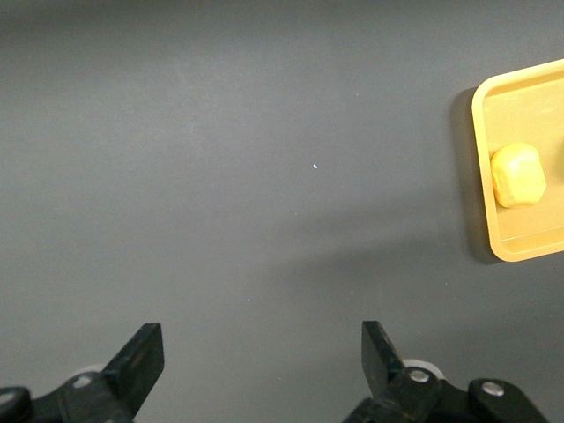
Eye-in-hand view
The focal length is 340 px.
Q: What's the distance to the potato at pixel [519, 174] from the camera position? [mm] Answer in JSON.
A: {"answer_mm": 445}
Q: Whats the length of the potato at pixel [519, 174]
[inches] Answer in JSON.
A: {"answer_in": 3.3}
